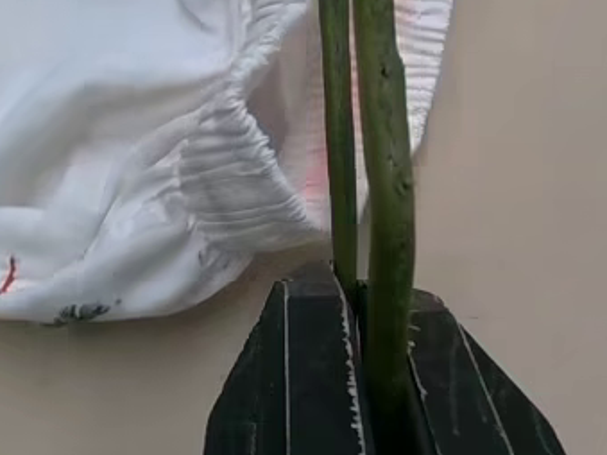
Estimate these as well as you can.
1. Could you work out the distance between the spot at x=92, y=214 and the spot at x=296, y=31? Measure in centimetres. Format: JSON
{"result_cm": 5.7}
2. Tell me how far into the scene the spot at x=462, y=337 sits, measured from the camera. Measure in centimetres. Format: JSON
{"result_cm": 7.2}
3. Which is the closer of the two, the spot at x=58, y=70 or the spot at x=387, y=317? Format: JSON
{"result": "spot at x=387, y=317"}
4. Any idea how far the spot at x=462, y=337 is from the spot at x=149, y=280? Measure in centimetres. Format: JSON
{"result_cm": 6.6}
5. distance from camera to the spot at x=149, y=280? Measure in centimetres. Format: JSON
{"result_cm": 12.2}
6. Let me know whether the spot at x=94, y=128 is farther from the camera than 10 centimeters. Format: JSON
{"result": true}
7. Is the spot at x=92, y=214 nearer than 30 centimeters to the camera or not? Format: JSON
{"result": true}
